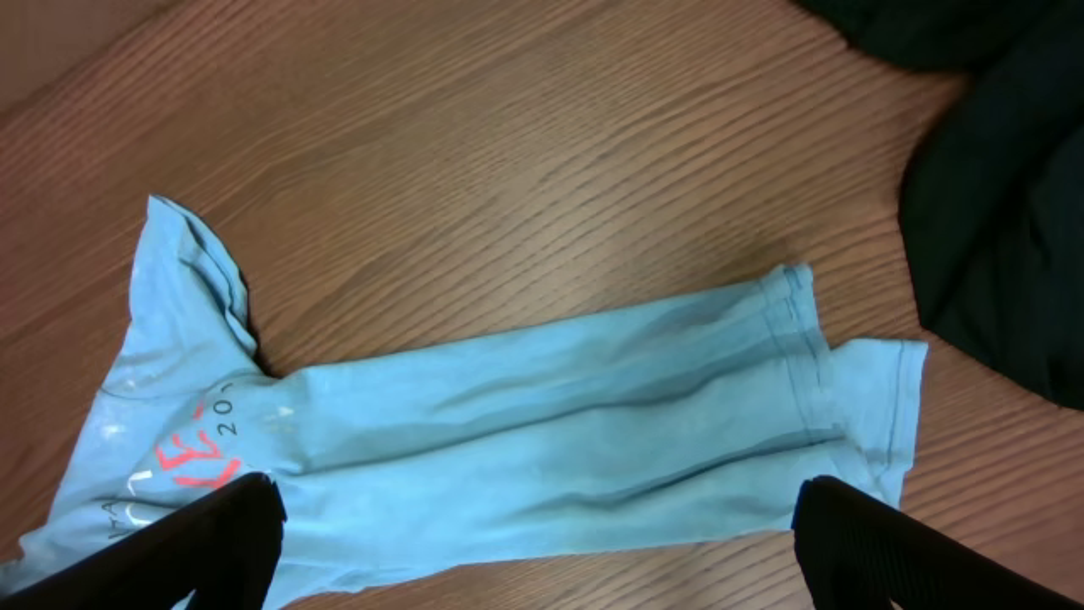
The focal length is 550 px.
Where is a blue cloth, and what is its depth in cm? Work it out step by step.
Pixel: (627, 429)
Edges: (97, 396), (901, 481)
Size in the image = √((901 - 97)² + (481 - 396)²) = 808 px
True size ≈ 59.9 cm
Depth = focal length · true size / size in the image = 550 · 59.9 / 808 = 40.8 cm
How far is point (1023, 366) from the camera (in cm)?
34.0
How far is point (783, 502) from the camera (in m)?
0.376
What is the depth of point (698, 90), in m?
0.377
